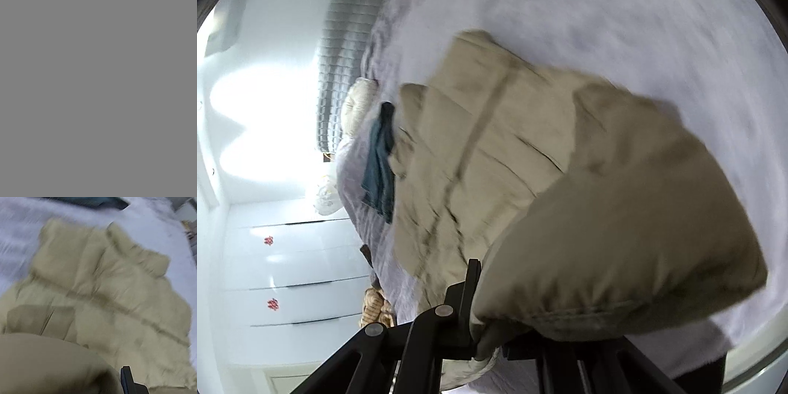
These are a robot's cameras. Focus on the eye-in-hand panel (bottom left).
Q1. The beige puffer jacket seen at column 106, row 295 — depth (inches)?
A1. 12 in or so.

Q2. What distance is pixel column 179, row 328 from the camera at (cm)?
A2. 41 cm from the camera.

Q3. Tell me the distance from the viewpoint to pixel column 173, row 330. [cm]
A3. 38 cm or so.

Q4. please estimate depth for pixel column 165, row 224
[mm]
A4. I'd estimate 1025 mm.

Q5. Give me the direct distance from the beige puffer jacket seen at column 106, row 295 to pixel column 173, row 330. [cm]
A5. Close to 20 cm.

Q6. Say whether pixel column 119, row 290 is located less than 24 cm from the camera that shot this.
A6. no

